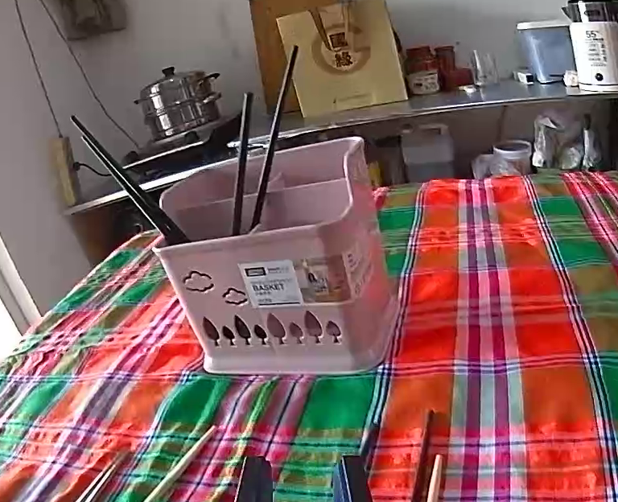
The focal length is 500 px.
Give the range difference of pixel <604, 122> relative to pixel <436, 370>.
A) 64 centimeters
B) 38 centimeters
C) 107 centimeters
-> C) 107 centimeters
Tell me the depth offset from pixel <532, 420> to pixel <84, 13>.
A) 225 centimeters
B) 136 centimeters
-> B) 136 centimeters
How far away from the viewer does pixel <390, 388> sit?
A) 31 centimeters
B) 8 centimeters
C) 4 centimeters
D) 16 centimeters
-> A) 31 centimeters
Compared with pixel <249, 356>, is pixel <2, 402> closer to the camera?
A) No
B) Yes
-> A) No
